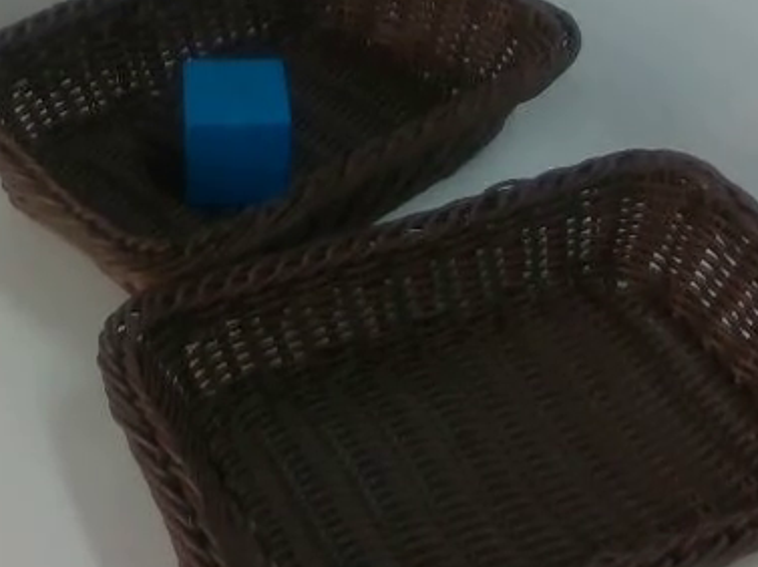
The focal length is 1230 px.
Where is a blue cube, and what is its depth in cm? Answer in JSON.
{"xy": [234, 99], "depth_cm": 57.7}
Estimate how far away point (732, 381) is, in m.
0.539
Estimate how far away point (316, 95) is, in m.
0.675
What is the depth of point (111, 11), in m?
0.631
